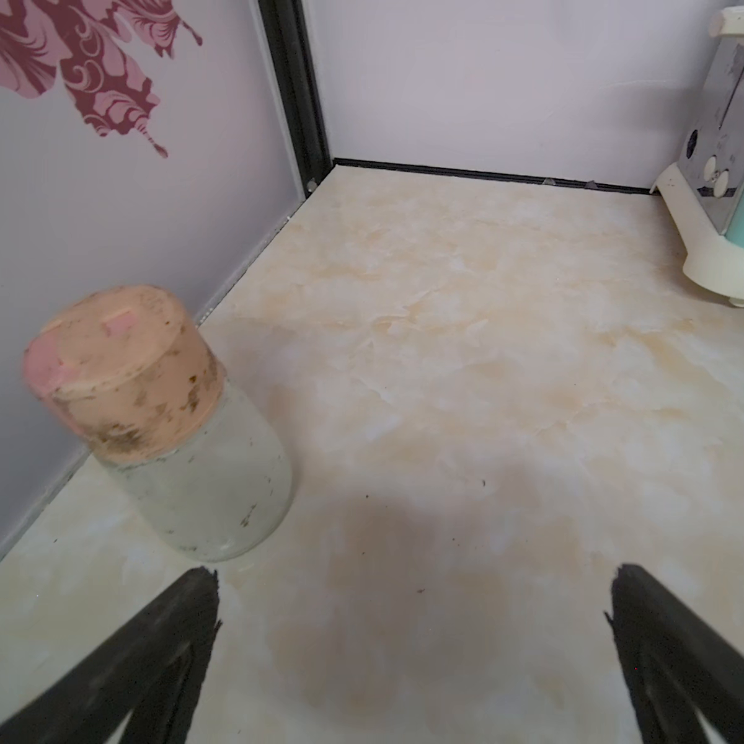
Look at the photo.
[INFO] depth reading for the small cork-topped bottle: 14.0cm
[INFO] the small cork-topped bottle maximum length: 11.2cm
